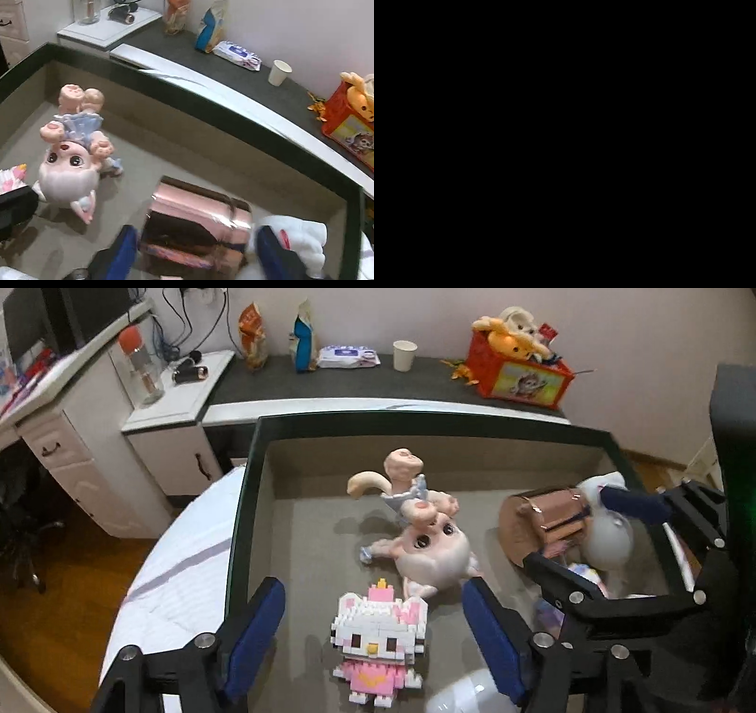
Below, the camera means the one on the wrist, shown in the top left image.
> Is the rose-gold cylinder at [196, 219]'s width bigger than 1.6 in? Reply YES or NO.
YES
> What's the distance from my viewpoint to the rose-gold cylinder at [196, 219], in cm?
The rose-gold cylinder at [196, 219] sits about 11.2 cm away.
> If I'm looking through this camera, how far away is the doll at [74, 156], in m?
Its depth is about 0.119 m.
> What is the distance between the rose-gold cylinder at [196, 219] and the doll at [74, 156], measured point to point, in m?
approx 0.078 m
